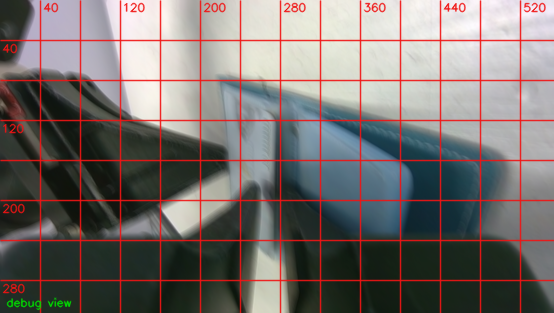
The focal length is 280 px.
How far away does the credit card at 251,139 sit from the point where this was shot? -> It's roughly 15.1 centimetres from the lens.
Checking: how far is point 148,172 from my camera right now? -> The camera is 18.2 centimetres from point 148,172.
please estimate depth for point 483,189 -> About 7.4 centimetres from the camera.
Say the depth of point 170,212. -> 46.8 centimetres, roughly.
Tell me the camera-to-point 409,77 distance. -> It's 8.6 centimetres away.
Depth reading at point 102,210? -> Close to 17.0 centimetres.
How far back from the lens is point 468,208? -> 7.8 centimetres or so.
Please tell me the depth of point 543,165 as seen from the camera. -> 6.5 centimetres.
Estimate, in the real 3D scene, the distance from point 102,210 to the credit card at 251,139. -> 10.3 centimetres or so.
